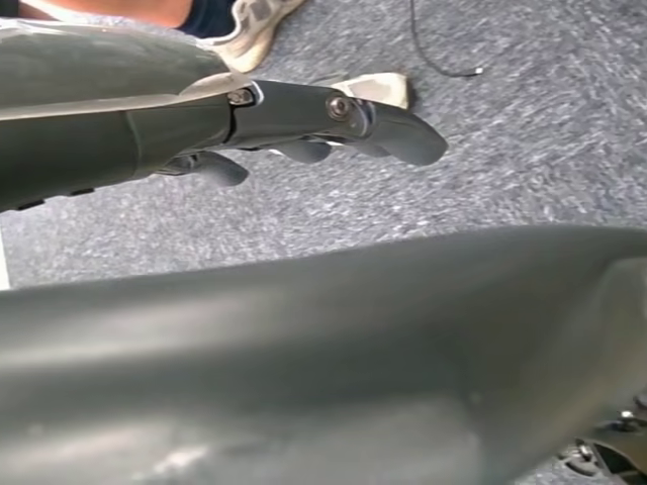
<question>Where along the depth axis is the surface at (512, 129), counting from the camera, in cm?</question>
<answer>Somewhere near 54.4cm.</answer>
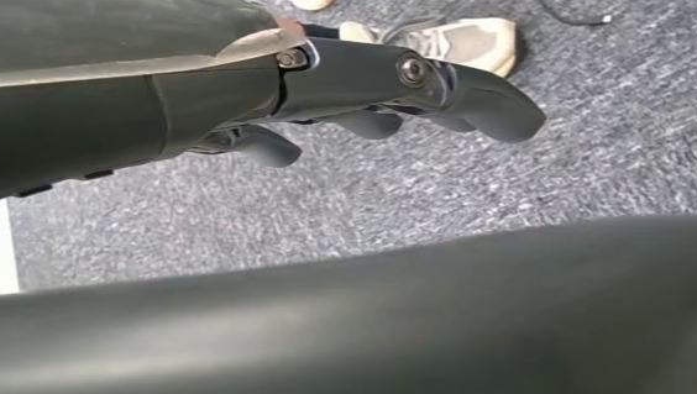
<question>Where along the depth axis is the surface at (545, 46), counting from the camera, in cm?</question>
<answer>Somewhere near 56.4cm.</answer>
